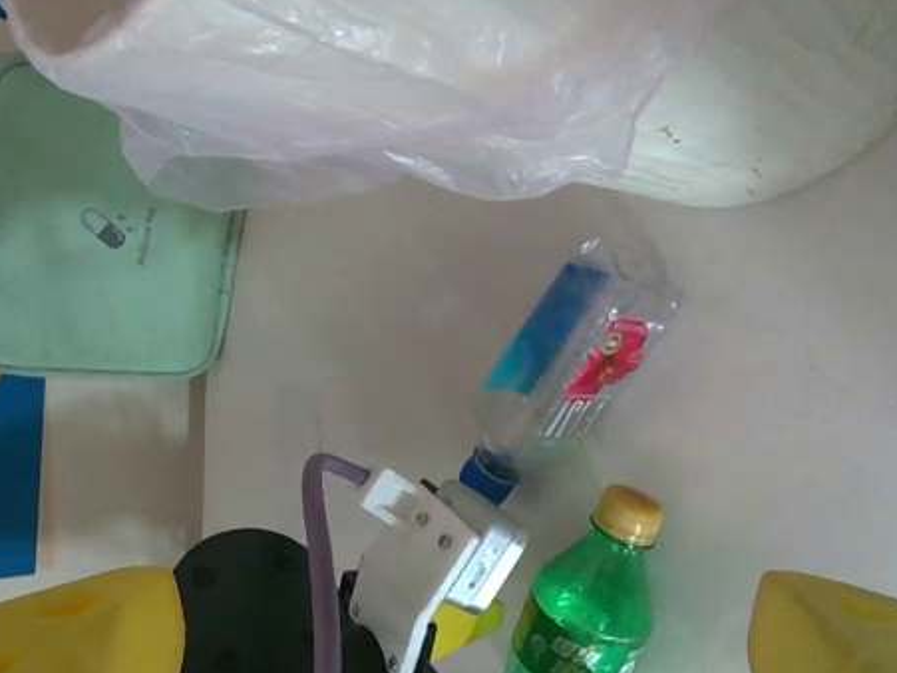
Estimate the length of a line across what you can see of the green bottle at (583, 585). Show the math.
True size: about 5.5 cm
Endpoints: (541, 569), (651, 611)
Size in pixels = sqrt((651 - 541)^2 + (611 - 569)^2) = 118 px
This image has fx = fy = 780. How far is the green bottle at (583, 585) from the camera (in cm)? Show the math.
Distance from the camera = focal length * true size / size in pixels = 780 * 5.5 / 118 = 36.4 cm
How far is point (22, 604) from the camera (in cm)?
8.0
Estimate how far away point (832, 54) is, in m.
0.259
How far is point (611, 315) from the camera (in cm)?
37.4
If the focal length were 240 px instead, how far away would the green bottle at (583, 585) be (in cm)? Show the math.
Distance from the camera = focal length * true size / size in pixels = 240 * 5.5 / 118 = 11.2 cm
